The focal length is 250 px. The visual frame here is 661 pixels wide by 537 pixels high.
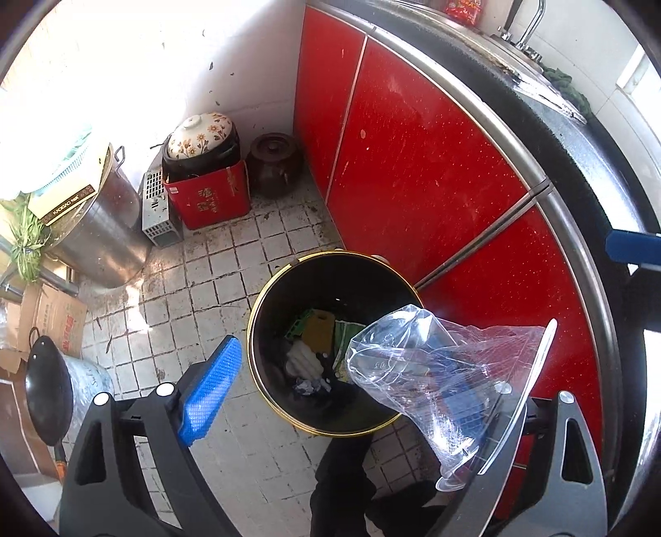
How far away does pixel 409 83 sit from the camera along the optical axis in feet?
0.948

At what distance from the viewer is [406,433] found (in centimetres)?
69.8

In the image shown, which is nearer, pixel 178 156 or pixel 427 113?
pixel 427 113

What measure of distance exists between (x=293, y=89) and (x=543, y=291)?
3.074 feet

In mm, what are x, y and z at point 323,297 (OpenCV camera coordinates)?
(-16, 57, 489)

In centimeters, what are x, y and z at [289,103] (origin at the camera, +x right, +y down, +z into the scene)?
(-15.8, -61.5, 79.7)

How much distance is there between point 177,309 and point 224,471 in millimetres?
579

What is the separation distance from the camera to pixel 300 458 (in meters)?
0.631

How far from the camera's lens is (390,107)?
0.354 meters

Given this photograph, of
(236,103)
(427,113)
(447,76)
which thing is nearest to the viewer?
(447,76)

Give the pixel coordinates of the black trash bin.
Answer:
(264, 371)

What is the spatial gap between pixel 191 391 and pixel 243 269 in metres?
0.821

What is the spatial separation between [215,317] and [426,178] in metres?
0.739

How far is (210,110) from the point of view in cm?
69.6

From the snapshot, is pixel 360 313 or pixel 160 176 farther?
pixel 160 176

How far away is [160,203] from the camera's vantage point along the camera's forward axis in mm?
725

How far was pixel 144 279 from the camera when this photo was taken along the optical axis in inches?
30.17

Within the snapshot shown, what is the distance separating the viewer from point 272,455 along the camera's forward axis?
0.620m
